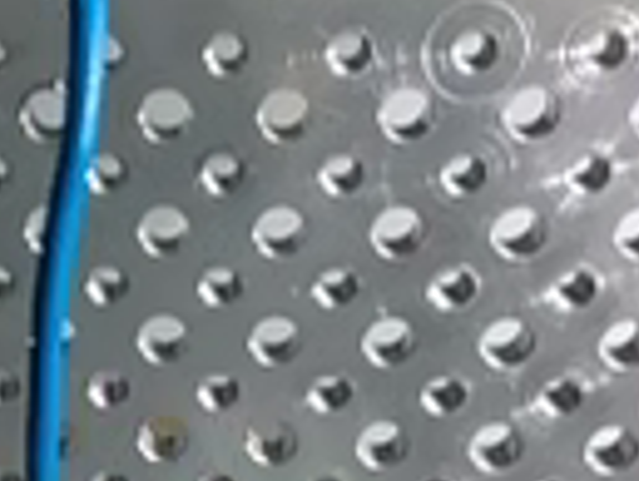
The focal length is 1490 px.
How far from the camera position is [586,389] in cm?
27.6

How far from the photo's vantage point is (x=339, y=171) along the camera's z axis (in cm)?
26.3

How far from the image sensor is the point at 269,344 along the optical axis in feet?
0.889

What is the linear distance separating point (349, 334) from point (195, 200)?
3.7cm

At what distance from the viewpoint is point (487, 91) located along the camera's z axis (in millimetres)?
259

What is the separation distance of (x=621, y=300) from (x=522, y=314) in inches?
0.65

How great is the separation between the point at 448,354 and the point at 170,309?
0.163ft

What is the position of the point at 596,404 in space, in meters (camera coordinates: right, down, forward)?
(0.049, 0.029, 0.277)

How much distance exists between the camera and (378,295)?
0.879 feet

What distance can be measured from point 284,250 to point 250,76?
0.102 ft

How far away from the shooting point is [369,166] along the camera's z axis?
0.856 ft

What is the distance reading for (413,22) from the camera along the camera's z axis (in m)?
0.255

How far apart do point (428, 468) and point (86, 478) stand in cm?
6.3

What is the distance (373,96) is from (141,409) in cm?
6.9

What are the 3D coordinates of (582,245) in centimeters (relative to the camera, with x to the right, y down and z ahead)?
(4.4, 0.1, 26.8)

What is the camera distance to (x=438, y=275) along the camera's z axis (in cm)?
26.8

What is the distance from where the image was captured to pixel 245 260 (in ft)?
0.866

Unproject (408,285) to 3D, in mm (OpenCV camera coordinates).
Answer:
(15, 8, 268)
